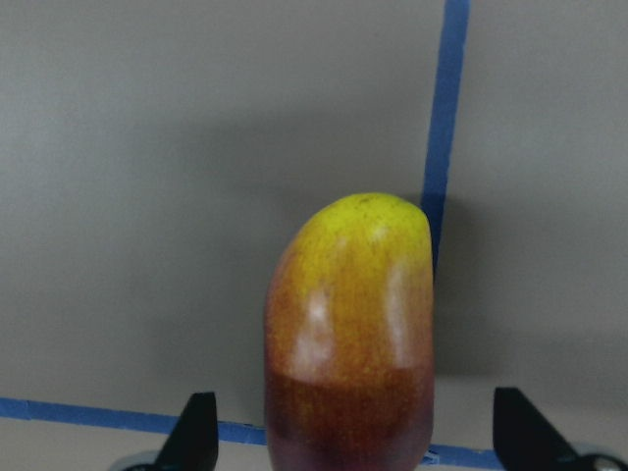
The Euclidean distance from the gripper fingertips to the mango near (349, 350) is thirty millimetres.
